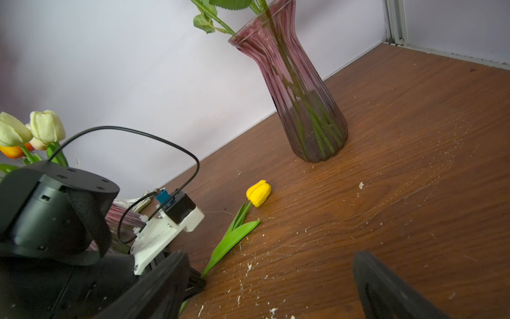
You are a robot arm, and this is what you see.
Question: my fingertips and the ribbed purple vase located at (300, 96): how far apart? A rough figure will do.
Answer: 0.21 meters

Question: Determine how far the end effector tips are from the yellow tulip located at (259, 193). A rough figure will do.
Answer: 0.22 meters

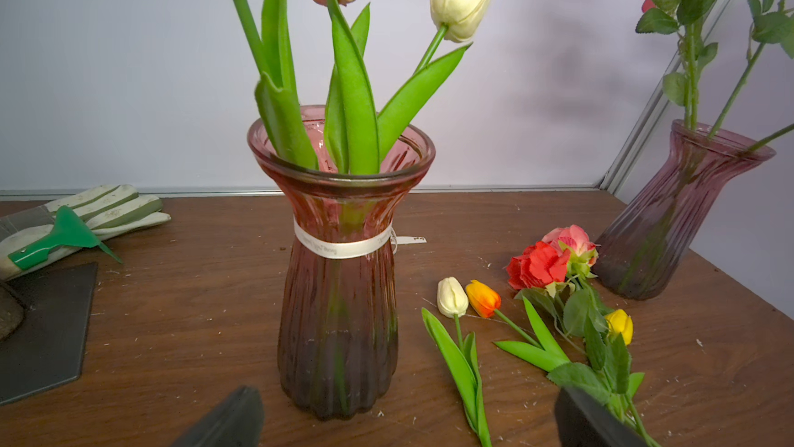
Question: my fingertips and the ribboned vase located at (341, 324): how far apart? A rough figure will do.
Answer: 0.11 meters

